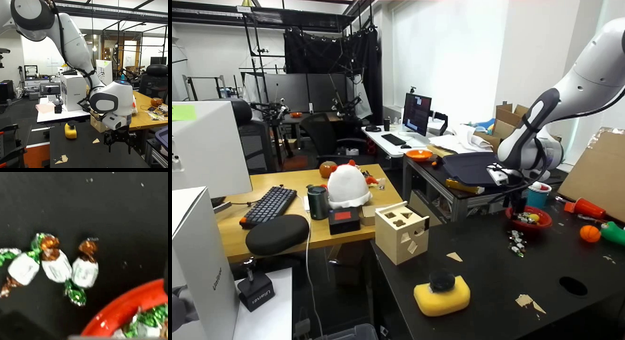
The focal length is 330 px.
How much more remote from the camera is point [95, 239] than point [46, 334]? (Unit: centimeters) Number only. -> 19.3
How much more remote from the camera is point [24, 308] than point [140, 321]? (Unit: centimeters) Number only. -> 3.9
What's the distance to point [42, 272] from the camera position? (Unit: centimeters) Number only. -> 28.8
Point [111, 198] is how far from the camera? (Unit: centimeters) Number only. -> 27.8
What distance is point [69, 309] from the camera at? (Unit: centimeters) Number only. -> 30.7
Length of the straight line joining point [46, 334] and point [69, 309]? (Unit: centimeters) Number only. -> 21.7
